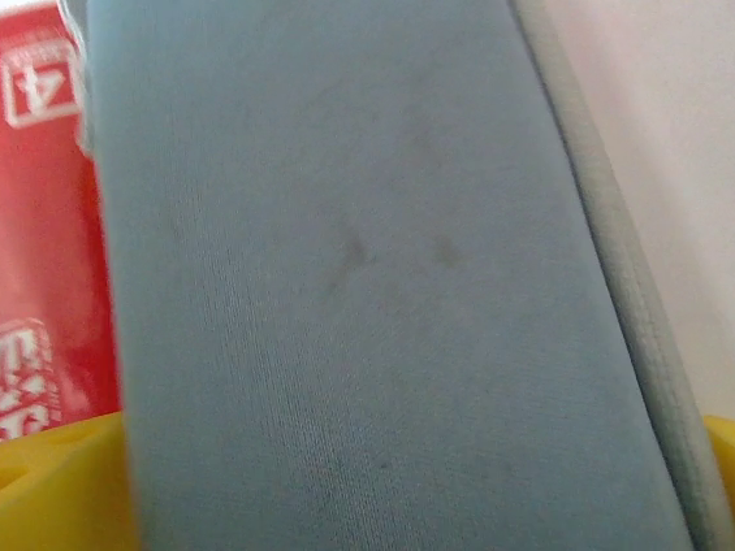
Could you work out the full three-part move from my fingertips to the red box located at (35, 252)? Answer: Left 84 millimetres, up 23 millimetres and forward 30 millimetres.
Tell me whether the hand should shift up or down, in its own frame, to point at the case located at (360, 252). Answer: Up.
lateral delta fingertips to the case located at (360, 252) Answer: Left 9 millimetres.
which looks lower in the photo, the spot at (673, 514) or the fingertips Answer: The spot at (673, 514).
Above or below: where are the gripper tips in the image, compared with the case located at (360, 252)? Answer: Below.
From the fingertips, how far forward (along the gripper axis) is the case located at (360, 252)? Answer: ~7 millimetres.
